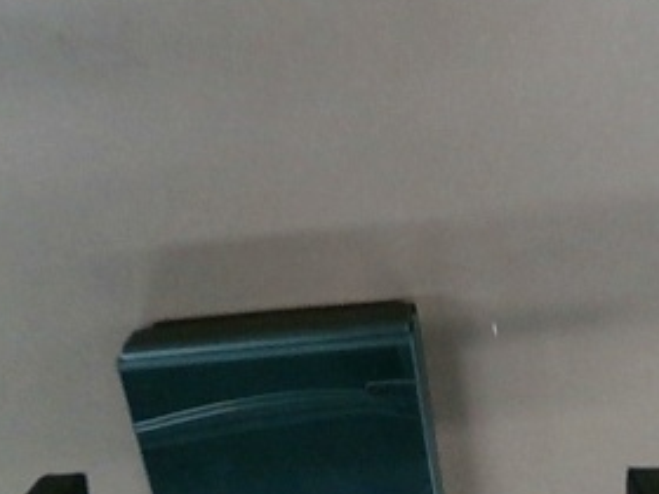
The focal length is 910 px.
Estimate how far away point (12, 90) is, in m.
0.211
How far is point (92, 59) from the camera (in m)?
0.208
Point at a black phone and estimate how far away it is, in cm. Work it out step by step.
Position in the image: (290, 466)
Edge pixels: (151, 488), (433, 450)
Span in the image = √((433 − 151)² + (488 − 450)²) = 285 px
Actual span ≈ 7.0 cm
Distance from the camera = focal length × actual span ÷ span in the image = 910 × 7.0 ÷ 285 = 22.4 cm
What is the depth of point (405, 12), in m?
0.201
